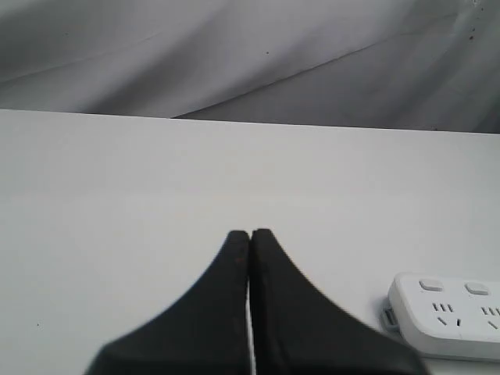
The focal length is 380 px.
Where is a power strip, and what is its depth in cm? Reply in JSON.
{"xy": [445, 313], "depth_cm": 30.7}
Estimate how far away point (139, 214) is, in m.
0.45
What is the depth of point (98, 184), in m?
0.49
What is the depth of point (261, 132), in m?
0.68
